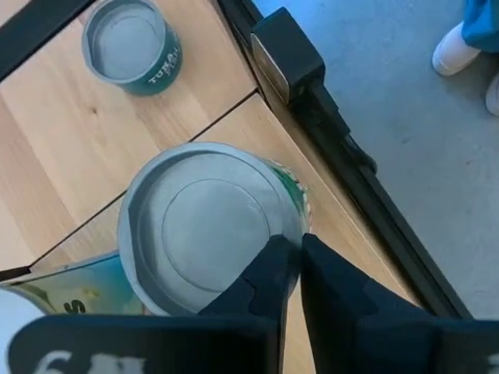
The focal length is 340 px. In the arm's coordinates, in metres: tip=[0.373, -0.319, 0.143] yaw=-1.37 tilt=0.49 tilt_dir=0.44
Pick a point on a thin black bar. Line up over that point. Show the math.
Thin black bar: pixel (2, 62)
Spot straight below the gripper: (298, 240)
Gap right in the picture ≈ -0.069 m
Gap up in the picture ≈ 0.047 m
Picture right, in the arm's axes = (cos(yaw), sin(yaw)) = (cos(-1.37), sin(-1.37)) = (0.199, -0.980)
Picture up, in the arm's axes = (-sin(yaw), cos(yaw)) = (0.980, 0.199)
Move = gap right * picture right + gap up * picture up = -0.069 * (0.199, -0.980) + 0.047 * (0.980, 0.199) = (0.032, 0.077) m
Target = tip + move = (0.373, -0.319) + (0.032, 0.077) = (0.405, -0.242) m
Length of the move = sqrt(0.032^2 + 0.077^2) = 0.083 m
Already lined up (within 0.02 m)? 0.083 >= 0.02, so no
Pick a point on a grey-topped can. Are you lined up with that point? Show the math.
Grey-topped can: pixel (207, 226)
Spot straight below the gripper: (298, 240)
Gap right in the picture ≈ -0.029 m
Gap up in the picture ≈ 0.007 m
Picture right, in the arm's axes = (cos(yaw), sin(yaw)) = (cos(-1.37), sin(-1.37)) = (0.199, -0.980)
Picture up, in the arm's axes = (-sin(yaw), cos(yaw)) = (0.980, 0.199)
Move = gap right * picture right + gap up * picture up = -0.029 * (0.199, -0.980) + 0.007 * (0.980, 0.199) = (0.001, 0.030) m
Target = tip + move = (0.373, -0.319) + (0.001, 0.030) = (0.374, -0.289) m
Length of the move = sqrt(0.001^2 + 0.030^2) = 0.030 m
Lined up (within 0.02 m)? 0.030 >= 0.02, so no
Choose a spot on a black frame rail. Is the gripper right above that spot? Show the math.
Black frame rail: pixel (355, 170)
Spot straight below the gripper: (298, 240)
Gap right in the picture ≈ 0.041 m
Gap up in the picture ≈ 0.050 m
Picture right, in the arm's axes = (cos(yaw), sin(yaw)) = (cos(-1.37), sin(-1.37)) = (0.199, -0.980)
Picture up, in the arm's axes = (-sin(yaw), cos(yaw)) = (0.980, 0.199)
Move = gap right * picture right + gap up * picture up = 0.041 * (0.199, -0.980) + 0.050 * (0.980, 0.199) = (0.057, -0.030) m
Target = tip + move = (0.373, -0.319) + (0.057, -0.030) = (0.430, -0.349) m
Length of the move = sqrt(0.057^2 + (-0.030)^2) = 0.064 m
Lined up (within 0.02 m)? 0.064 >= 0.02, so no
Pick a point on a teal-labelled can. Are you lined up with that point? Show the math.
Teal-labelled can: pixel (131, 44)
Spot straight below the gripper: (298, 240)
Gap right in the picture ≈ -0.118 m
Gap up in the picture ≈ 0.141 m
Picture right, in the arm's axes = (cos(yaw), sin(yaw)) = (cos(-1.37), sin(-1.37)) = (0.199, -0.980)
Picture up, in the arm's axes = (-sin(yaw), cos(yaw)) = (0.980, 0.199)
Move = gap right * picture right + gap up * picture up = -0.118 * (0.199, -0.980) + 0.141 * (0.980, 0.199) = (0.115, 0.144) m
Target = tip + move = (0.373, -0.319) + (0.115, 0.144) = (0.488, -0.175) m
Length of the move = sqrt(0.115^2 + 0.144^2) = 0.184 m
Lined up (within 0.02 m)? 0.184 >= 0.02, so no
